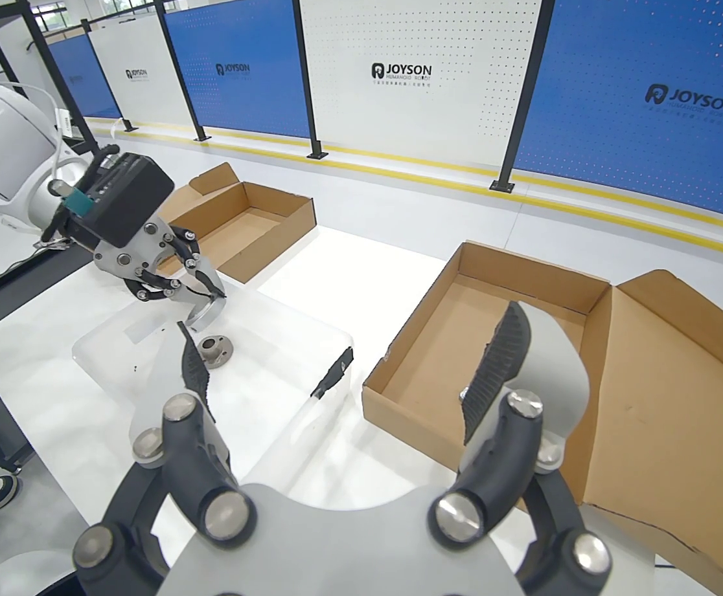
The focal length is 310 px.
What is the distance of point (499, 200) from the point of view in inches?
72.41

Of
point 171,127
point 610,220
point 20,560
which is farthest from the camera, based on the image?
point 171,127

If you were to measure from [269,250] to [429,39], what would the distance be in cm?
176.2

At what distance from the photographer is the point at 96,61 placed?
2.806 metres

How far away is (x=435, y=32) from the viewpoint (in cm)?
158.5

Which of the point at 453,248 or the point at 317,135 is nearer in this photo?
the point at 453,248

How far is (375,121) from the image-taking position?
6.707 feet

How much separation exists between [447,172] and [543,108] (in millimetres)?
641

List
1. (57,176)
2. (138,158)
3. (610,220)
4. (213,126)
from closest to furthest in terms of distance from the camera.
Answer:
(138,158) → (57,176) → (610,220) → (213,126)

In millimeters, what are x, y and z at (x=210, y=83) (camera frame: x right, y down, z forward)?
(-1224, -1708, 2341)

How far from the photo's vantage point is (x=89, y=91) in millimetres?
3140

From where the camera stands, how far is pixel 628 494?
0.260 m

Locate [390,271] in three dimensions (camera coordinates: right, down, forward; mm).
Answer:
(47, -40, 563)

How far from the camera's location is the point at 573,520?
7.2 cm

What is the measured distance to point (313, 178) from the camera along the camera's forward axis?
213.0cm

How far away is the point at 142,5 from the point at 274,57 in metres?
1.400

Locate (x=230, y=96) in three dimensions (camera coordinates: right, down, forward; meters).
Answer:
(-1.051, -1.582, 2.336)

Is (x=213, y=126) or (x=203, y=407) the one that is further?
(x=213, y=126)

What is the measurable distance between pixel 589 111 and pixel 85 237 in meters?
2.056

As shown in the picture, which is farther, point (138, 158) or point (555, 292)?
point (555, 292)

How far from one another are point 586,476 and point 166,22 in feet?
11.130

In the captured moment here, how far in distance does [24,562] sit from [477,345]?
791 mm

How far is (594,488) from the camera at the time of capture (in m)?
0.256
